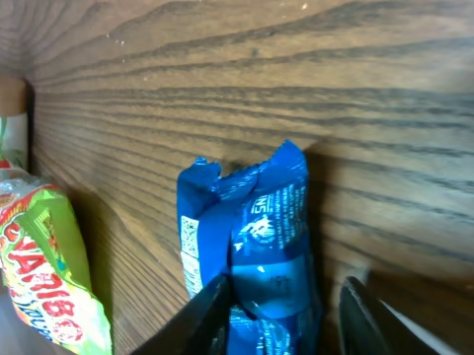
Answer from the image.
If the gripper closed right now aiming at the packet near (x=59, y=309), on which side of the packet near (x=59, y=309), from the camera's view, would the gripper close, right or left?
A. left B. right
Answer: B. right
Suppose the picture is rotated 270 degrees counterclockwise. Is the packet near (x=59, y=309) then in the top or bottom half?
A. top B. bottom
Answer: A. top
